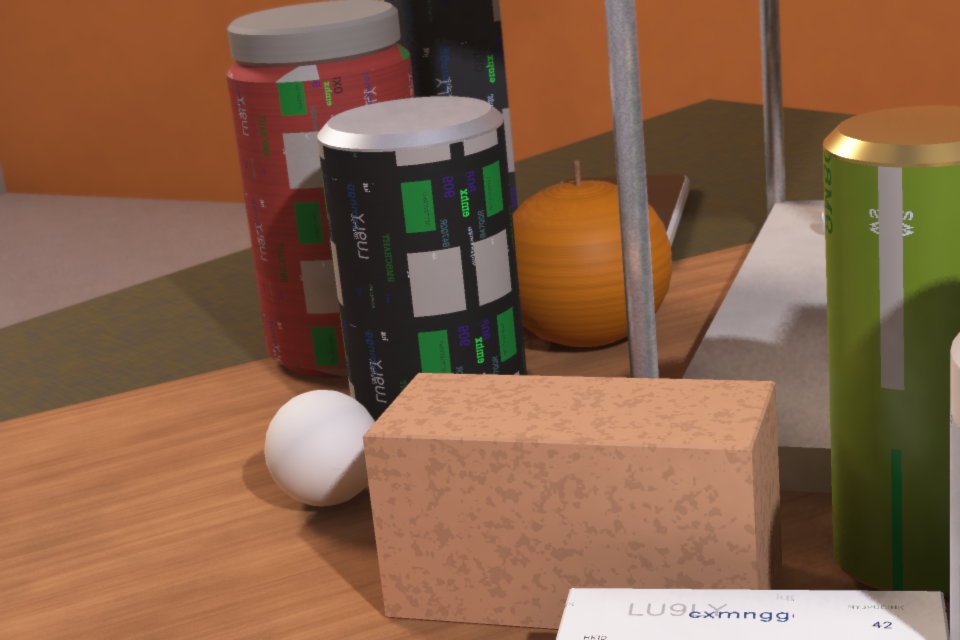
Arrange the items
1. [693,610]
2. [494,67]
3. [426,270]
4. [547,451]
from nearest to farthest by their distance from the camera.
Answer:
[693,610], [547,451], [426,270], [494,67]

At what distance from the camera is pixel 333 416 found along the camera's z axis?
55.0 centimetres

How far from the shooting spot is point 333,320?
670mm

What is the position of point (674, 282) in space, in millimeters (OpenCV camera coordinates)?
(90, -17, 760)

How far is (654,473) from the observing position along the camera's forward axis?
447 millimetres

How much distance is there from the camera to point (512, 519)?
46.5 cm

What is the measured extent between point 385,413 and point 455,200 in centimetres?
10.4

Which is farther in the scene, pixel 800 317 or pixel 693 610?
pixel 800 317

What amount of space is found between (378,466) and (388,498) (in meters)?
0.010

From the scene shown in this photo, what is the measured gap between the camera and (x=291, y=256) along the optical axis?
665 mm

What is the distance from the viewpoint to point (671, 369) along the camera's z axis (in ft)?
2.157

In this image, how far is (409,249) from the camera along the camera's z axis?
22.07 inches

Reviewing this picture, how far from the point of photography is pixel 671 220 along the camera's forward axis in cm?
82.7

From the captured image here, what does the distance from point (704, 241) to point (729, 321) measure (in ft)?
0.547

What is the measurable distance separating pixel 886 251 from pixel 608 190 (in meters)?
0.246

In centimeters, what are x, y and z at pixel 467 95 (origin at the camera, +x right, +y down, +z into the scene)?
(-0.5, -9.7, 70.7)

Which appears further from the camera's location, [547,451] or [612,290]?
[612,290]
